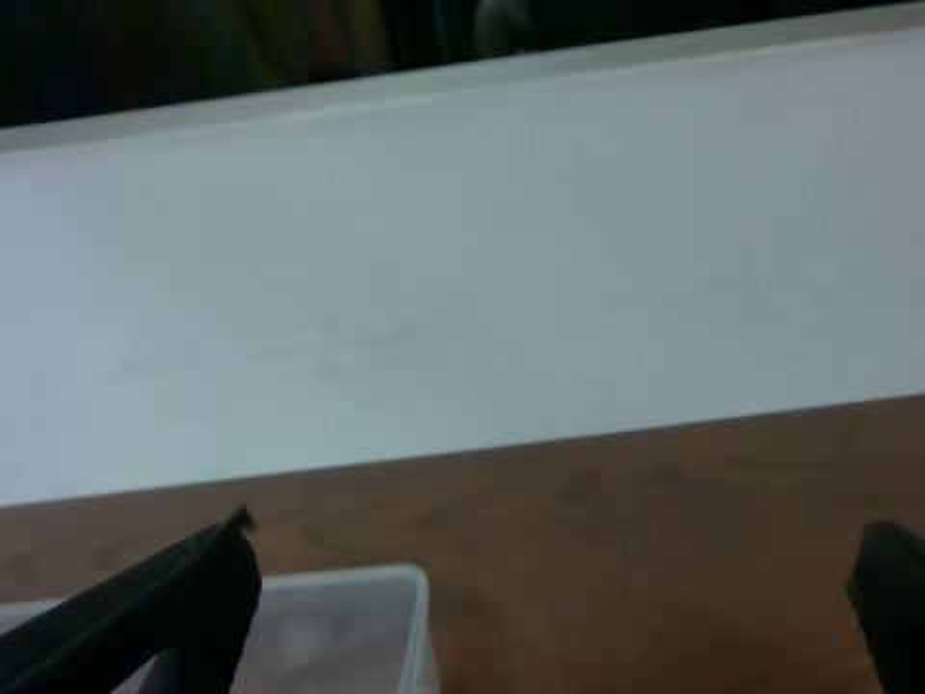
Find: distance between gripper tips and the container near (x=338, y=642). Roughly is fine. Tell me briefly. Roughly 37 centimetres.
